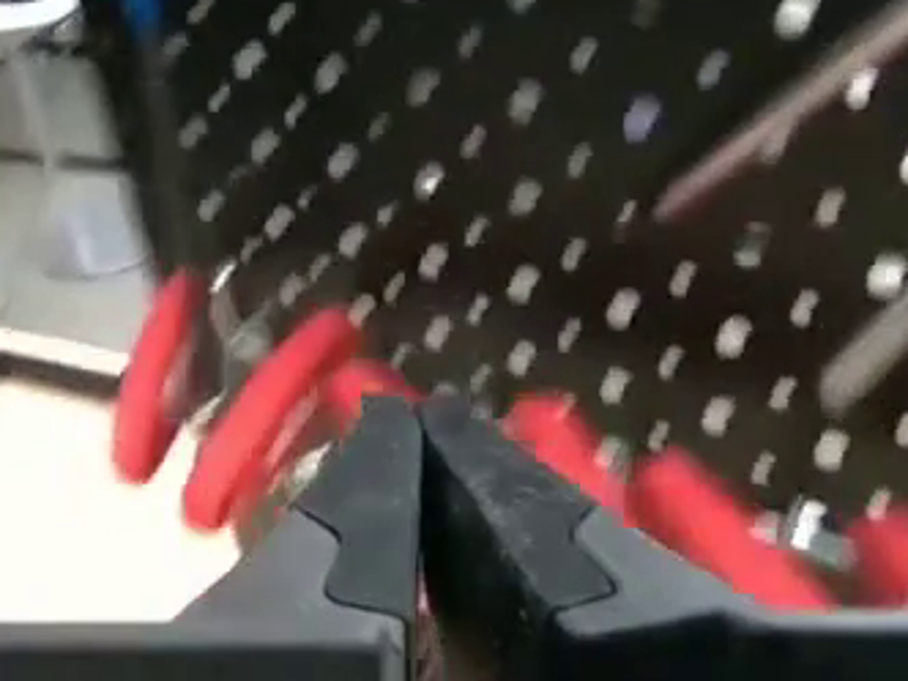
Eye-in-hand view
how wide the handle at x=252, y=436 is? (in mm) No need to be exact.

18 mm

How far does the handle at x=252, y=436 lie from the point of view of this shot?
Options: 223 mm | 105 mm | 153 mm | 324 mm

223 mm

